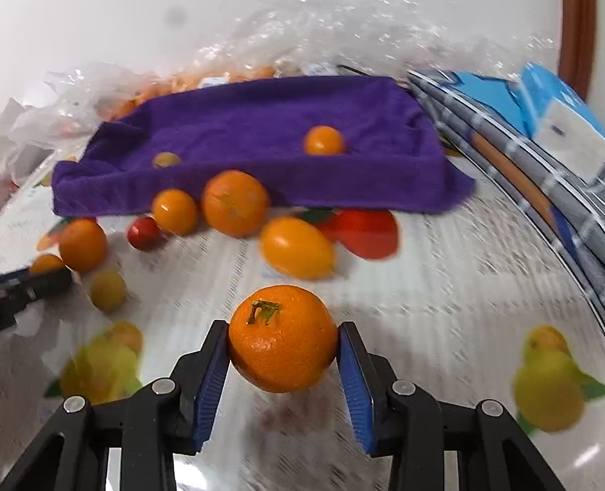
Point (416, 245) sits 18.3 centimeters from the camera.
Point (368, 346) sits 14.0 centimeters from the camera.
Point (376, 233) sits 19.3 centimeters from the camera.
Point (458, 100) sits 23.0 centimeters from the camera.
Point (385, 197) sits 19.8 centimeters from the camera.
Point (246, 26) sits 39.5 centimeters from the camera.
